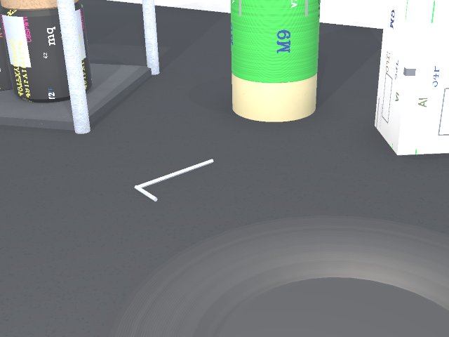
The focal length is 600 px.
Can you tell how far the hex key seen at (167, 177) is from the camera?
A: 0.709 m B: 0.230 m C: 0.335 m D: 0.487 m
D
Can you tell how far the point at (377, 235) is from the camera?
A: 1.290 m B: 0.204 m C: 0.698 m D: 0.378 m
D
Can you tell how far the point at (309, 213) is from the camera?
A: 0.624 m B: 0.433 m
B
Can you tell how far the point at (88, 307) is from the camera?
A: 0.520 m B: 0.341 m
B
